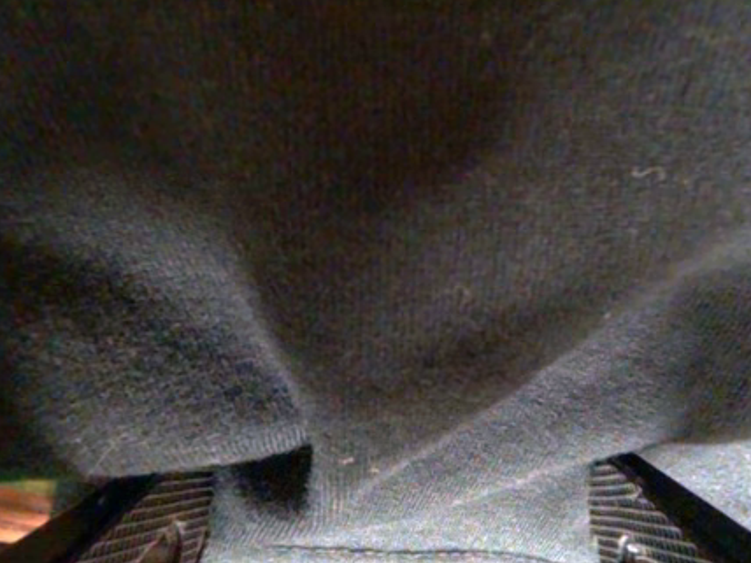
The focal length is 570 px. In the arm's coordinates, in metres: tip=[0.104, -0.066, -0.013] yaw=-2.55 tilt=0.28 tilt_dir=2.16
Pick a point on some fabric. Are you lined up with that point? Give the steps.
Fabric: at (616, 135)
Going straight down, the gripper lands at: (398, 467)
Offset right in the image ≈ 0.020 m
Offset up in the image ≈ 0.061 m
Image right, in the arm's axes = (cos(yaw), sin(yaw)) = (cos(-2.55), sin(-2.55)) = (-0.830, -0.558)
Image up, in the arm's axes = (-sin(yaw), cos(yaw)) = (0.558, -0.830)
Move = offset right × image right + offset up × image up = 0.020 × (-0.830, -0.558) + 0.061 × (0.558, -0.830) = (0.017, -0.062) m
Target = tip + move = (0.104, -0.066) + (0.017, -0.062) = (0.121, -0.128) m
Length of the move = √(0.017² + (-0.062)²) = 0.064 m
Lined up (within 0.02 m)? 0.064 ≥ 0.02, so no
